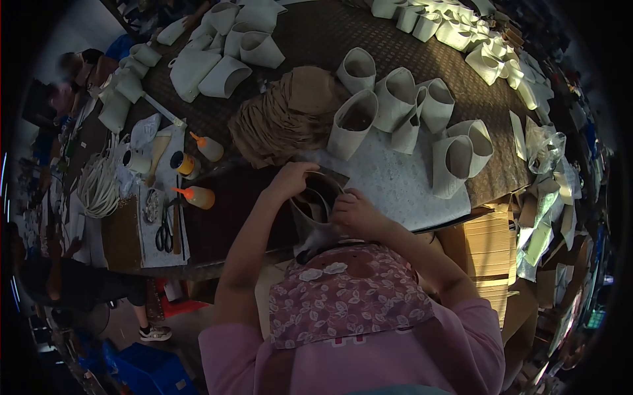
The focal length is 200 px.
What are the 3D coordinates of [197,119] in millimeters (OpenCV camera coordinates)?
(-473, -350, 690)

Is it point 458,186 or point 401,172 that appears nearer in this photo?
point 458,186

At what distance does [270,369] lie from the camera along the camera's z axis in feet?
0.58

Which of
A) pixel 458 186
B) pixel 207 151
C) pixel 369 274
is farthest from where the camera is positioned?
pixel 207 151

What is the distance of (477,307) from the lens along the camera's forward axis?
0.726 feet

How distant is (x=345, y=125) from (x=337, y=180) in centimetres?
19.0

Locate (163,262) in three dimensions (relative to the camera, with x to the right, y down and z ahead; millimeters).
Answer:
(-596, 235, 630)

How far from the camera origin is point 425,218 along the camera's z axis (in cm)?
60.2

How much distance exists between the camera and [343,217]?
409 mm

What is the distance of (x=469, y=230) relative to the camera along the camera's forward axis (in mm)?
808

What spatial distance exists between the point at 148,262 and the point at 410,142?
1100 mm

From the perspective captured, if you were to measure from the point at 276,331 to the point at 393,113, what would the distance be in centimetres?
58.8

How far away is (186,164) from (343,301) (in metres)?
0.63

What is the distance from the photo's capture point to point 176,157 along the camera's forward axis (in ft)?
1.83

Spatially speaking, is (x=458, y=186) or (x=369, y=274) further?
(x=458, y=186)

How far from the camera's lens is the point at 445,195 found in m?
0.54

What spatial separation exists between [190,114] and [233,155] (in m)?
0.34

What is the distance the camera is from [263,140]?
1.899 feet

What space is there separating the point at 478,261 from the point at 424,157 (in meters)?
0.67

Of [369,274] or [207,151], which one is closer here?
[369,274]

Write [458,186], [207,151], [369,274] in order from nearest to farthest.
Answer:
[369,274]
[458,186]
[207,151]

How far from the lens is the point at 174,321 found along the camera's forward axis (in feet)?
3.69

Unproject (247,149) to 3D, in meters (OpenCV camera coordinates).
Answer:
(-0.205, -0.175, 0.613)
